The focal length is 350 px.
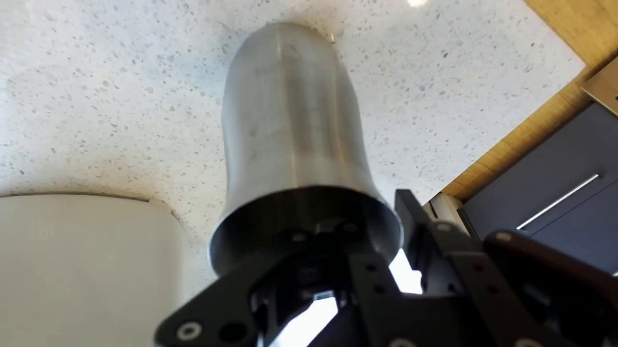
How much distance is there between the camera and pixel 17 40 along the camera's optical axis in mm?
239

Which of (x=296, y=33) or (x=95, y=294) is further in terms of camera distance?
(x=95, y=294)

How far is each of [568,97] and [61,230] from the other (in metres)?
1.773

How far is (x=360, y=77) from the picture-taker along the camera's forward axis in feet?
0.922

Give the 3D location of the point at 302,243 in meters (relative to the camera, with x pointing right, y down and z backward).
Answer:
(-0.003, 0.023, -0.117)

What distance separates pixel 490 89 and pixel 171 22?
0.255 m

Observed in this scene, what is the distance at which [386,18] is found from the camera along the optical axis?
24.8cm

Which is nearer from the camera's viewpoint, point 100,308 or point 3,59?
point 3,59

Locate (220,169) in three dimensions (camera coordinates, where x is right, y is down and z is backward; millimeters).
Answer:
(-88, -6, -343)

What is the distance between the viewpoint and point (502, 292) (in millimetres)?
88

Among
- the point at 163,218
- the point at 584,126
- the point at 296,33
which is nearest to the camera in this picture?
the point at 296,33

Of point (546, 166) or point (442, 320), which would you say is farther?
point (546, 166)

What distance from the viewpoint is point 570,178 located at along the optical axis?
151.5cm

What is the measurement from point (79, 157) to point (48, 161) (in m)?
0.027

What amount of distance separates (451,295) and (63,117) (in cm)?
31.2

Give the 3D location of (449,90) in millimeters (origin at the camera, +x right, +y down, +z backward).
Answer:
(115, -71, -295)

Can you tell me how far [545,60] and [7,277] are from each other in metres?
0.459

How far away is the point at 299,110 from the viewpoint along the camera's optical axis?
0.612 feet

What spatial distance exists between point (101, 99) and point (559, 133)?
70.25 inches

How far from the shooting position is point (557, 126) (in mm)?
1585

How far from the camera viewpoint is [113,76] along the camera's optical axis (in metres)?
0.264

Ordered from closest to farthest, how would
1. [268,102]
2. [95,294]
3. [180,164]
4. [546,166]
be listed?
[268,102] → [95,294] → [180,164] → [546,166]

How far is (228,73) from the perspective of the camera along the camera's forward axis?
24.9cm
